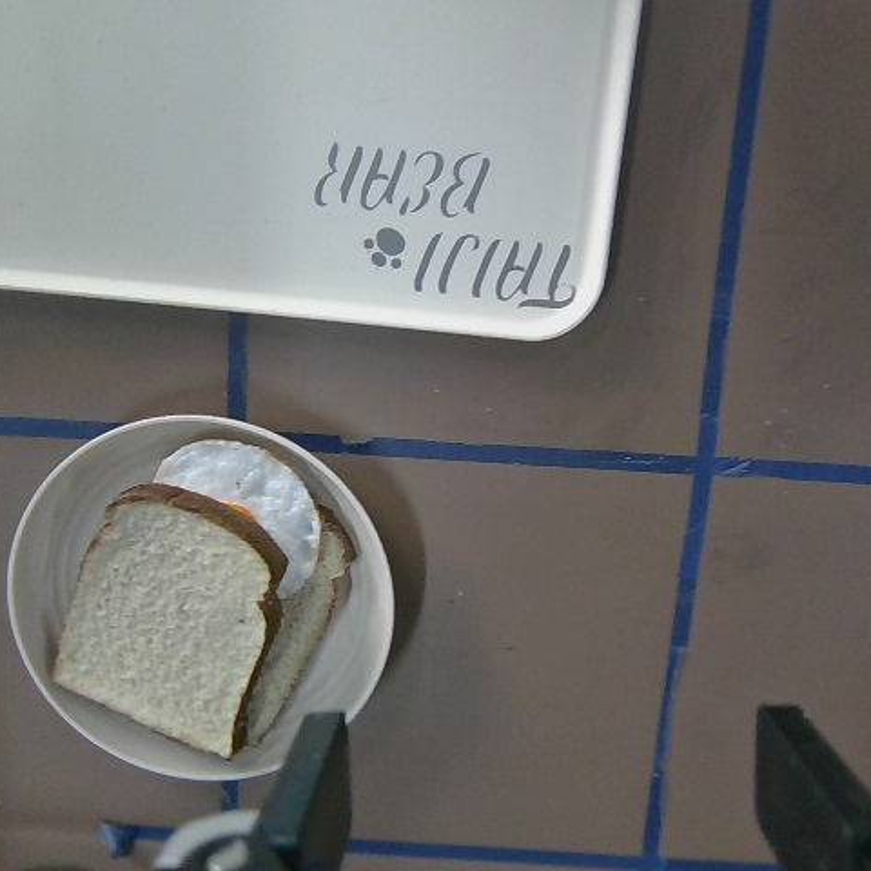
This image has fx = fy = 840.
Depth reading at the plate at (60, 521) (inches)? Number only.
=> 17.1
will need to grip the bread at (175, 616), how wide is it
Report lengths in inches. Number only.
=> 4.1
